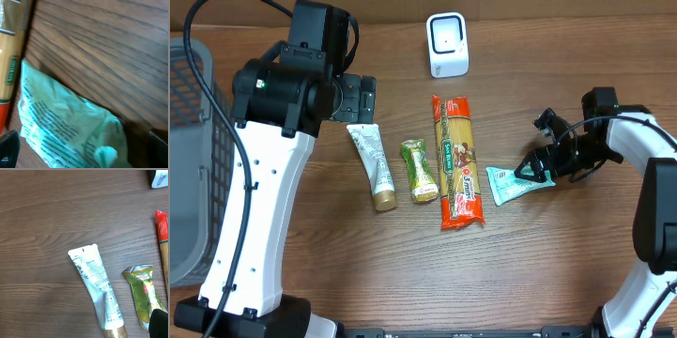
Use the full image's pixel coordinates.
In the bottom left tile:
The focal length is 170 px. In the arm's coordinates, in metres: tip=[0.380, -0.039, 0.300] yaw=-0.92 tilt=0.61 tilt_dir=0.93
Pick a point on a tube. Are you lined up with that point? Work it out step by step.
Tube: pixel (97, 287)
Spot straight below the gripper: (84, 290)
Offset right in the image ≈ 0.030 m
Offset up in the image ≈ 0.008 m
Image right, in the arm's axes = (cos(yaw), sin(yaw)) = (cos(-0.92), sin(-0.92)) = (0.606, -0.796)
Image up, in the arm's axes = (-sin(yaw), cos(yaw)) = (0.796, 0.606)
Move = offset right × image right + offset up × image up = 0.030 × (0.606, -0.796) + 0.008 × (0.796, 0.606) = (0.025, -0.019) m
Goal = tip + move = (0.380, -0.039) + (0.025, -0.019) = (0.405, -0.058) m
Distance to move = √(0.025² + (-0.019)²) = 0.031 m
Lined up (within 0.02 m)? 0.031 ≥ 0.02, so no
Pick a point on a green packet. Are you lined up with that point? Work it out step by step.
Green packet: pixel (145, 297)
Spot straight below the gripper: (84, 290)
Offset right in the image ≈ 0.121 m
Offset up in the image ≈ -0.009 m
Image right, in the arm's axes = (cos(yaw), sin(yaw)) = (cos(-0.92), sin(-0.92)) = (0.606, -0.796)
Image up, in the arm's axes = (-sin(yaw), cos(yaw)) = (0.796, 0.606)
Move = offset right × image right + offset up × image up = 0.121 × (0.606, -0.796) + (-0.009) × (0.796, 0.606) = (0.066, -0.102) m
Goal = tip + move = (0.380, -0.039) + (0.066, -0.102) = (0.446, -0.141) m
Distance to move = √(0.066² + (-0.102)²) = 0.121 m
Lined up (within 0.02 m)? 0.121 ≥ 0.02, so no
